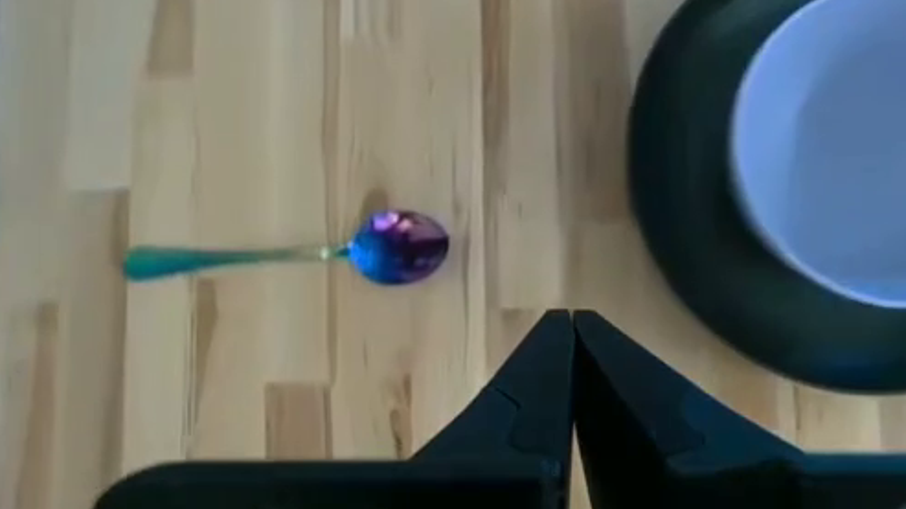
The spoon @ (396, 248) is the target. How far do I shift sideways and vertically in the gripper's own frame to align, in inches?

Left by 3.2 inches, down by 2.9 inches

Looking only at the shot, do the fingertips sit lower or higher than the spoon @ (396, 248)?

Lower

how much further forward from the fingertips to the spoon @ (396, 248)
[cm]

About 22.1 centimetres

